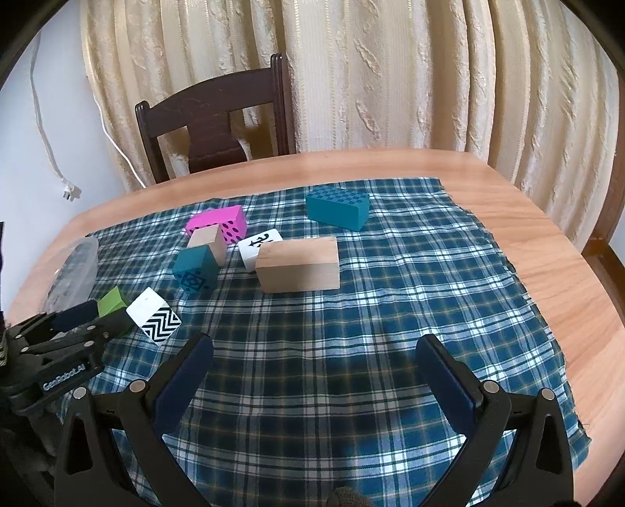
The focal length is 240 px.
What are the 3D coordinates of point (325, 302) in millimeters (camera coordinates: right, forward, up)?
(9, 174, -28)

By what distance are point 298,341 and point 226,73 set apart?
639 millimetres

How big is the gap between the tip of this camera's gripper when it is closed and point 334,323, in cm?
3.3

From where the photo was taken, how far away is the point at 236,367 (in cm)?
14.0

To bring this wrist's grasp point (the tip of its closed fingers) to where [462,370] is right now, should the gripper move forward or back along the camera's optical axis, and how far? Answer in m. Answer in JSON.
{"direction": "back", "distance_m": 0.060}

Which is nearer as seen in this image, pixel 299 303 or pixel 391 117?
pixel 299 303

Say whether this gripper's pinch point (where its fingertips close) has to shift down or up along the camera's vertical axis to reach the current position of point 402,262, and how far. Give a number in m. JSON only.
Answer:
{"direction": "up", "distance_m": 0.038}

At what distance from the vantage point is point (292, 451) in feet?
0.327

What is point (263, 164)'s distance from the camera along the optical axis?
410 millimetres

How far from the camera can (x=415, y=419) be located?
10.5cm

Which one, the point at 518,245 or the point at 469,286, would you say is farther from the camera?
the point at 518,245

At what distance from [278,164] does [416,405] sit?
1.330 ft

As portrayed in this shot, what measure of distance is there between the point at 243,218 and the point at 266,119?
0.471 meters

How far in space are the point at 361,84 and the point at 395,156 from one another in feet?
1.033

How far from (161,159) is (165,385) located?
0.648 metres

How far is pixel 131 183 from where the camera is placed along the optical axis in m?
0.661

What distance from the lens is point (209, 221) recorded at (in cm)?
22.4

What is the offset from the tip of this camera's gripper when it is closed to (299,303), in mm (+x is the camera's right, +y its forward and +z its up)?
(-12, 47, 8)

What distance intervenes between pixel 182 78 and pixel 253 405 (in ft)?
2.635

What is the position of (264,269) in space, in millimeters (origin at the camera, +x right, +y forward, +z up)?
(-35, 169, -3)

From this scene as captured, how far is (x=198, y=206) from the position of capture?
0.989 ft

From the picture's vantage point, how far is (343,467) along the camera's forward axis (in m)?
0.091

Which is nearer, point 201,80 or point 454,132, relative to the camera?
point 201,80

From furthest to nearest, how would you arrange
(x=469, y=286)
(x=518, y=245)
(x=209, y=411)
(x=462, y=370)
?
1. (x=518, y=245)
2. (x=469, y=286)
3. (x=209, y=411)
4. (x=462, y=370)

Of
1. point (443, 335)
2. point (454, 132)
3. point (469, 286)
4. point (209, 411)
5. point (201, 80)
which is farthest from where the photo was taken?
point (454, 132)

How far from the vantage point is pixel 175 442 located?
0.099 meters

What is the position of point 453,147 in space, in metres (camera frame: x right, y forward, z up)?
(0.408, 0.553, 0.342)
